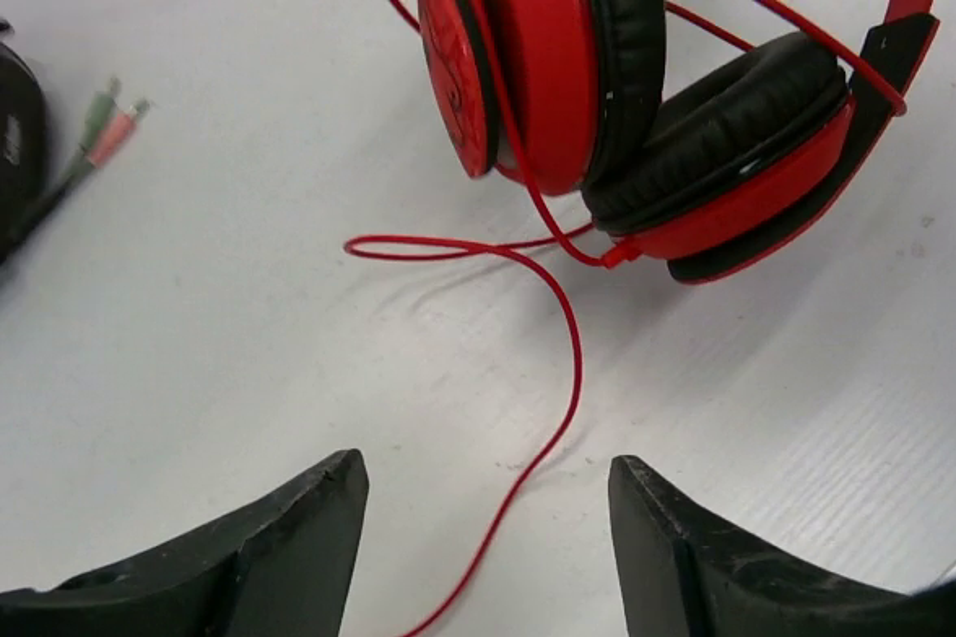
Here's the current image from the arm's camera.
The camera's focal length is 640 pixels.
[request] What lateral direction should the gripper take to retreat from the ear cup at pixel (753,109)?
[reply] left
[request] For the gripper to distance itself from the red headphones at pixel (703,179), does it need to move left or right?
[reply] left
